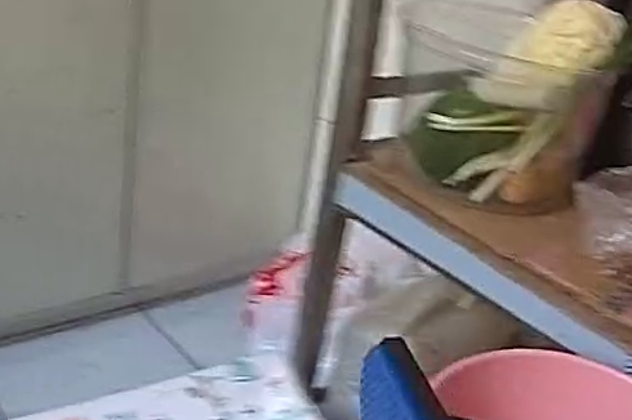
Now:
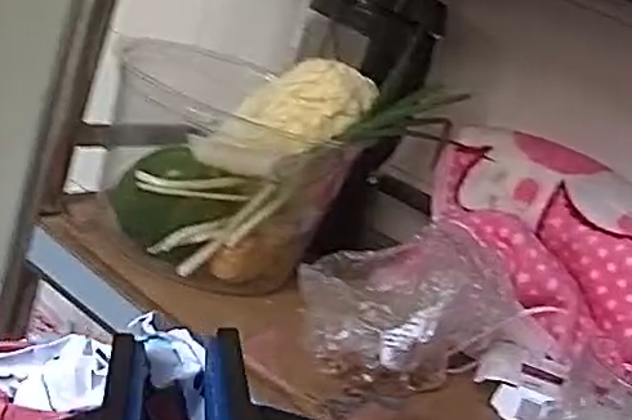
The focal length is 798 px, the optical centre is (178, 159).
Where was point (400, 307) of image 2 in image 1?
out of view
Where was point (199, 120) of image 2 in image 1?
[477, 63]
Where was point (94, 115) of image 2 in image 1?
[386, 70]
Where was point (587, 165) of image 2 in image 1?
out of view
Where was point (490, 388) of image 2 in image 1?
out of view
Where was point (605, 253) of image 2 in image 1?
out of view
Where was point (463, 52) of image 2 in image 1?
out of view
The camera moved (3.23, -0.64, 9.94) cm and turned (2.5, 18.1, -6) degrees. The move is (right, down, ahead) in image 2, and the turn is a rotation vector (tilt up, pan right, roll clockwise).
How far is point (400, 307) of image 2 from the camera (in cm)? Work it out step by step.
Match in image 1: out of view, so can't triangulate
Depth ≈ 52.0 cm
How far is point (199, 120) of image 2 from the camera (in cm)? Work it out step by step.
Match in image 1: (477, 63)
Lens distortion: too large to triangulate
Depth ≈ 60.1 cm
